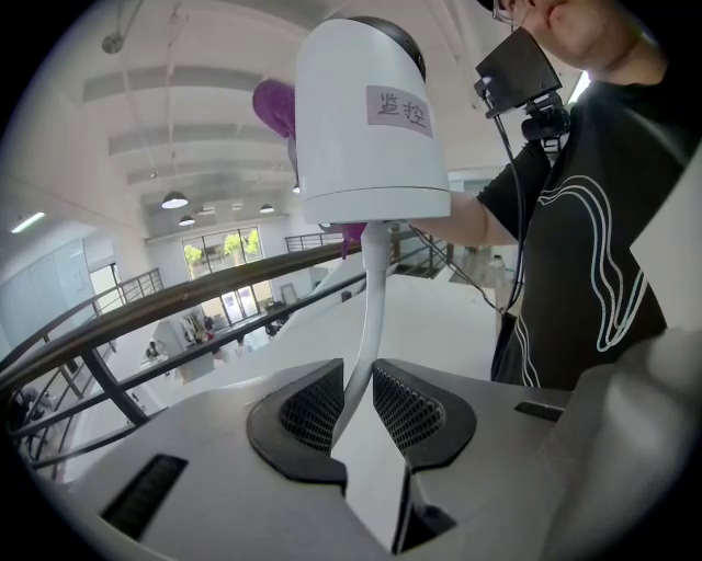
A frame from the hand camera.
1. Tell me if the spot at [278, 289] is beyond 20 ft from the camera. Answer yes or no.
yes
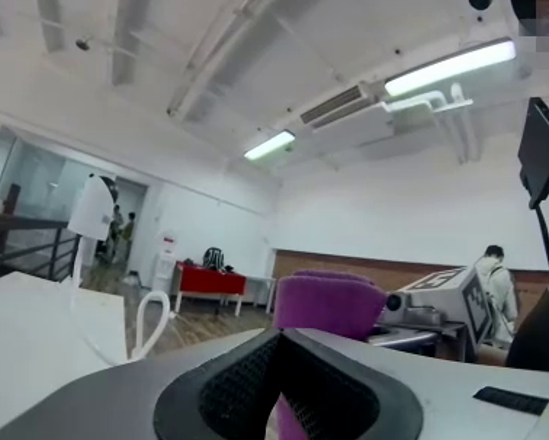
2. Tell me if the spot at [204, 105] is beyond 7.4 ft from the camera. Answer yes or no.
yes
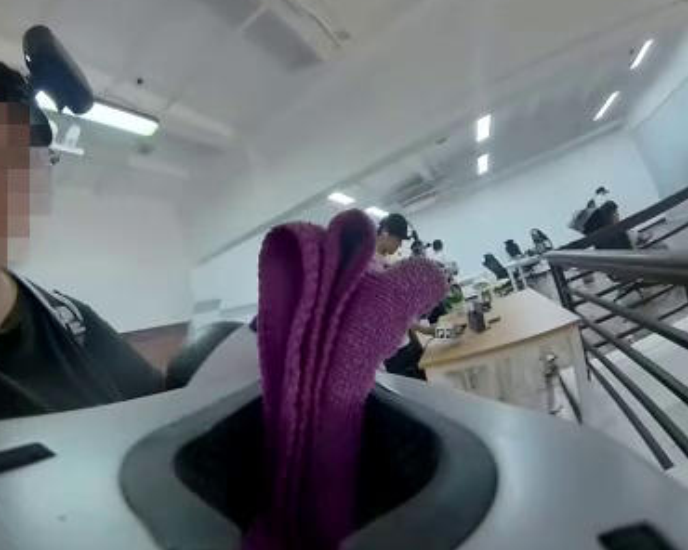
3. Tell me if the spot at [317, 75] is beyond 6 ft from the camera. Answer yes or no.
yes
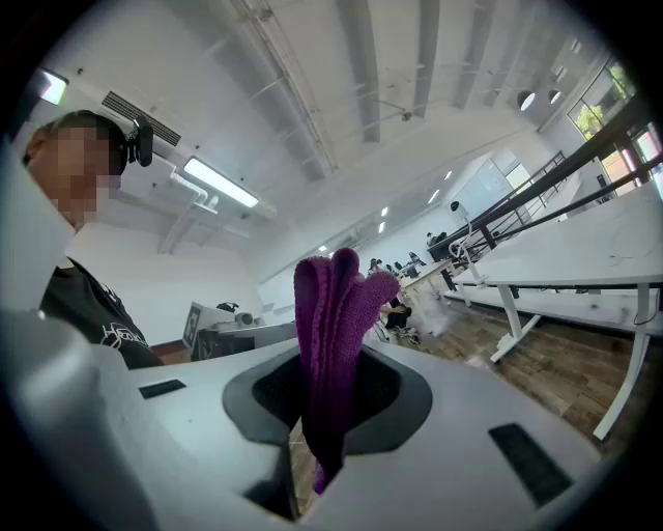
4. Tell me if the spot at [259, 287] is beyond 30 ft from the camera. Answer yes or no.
no
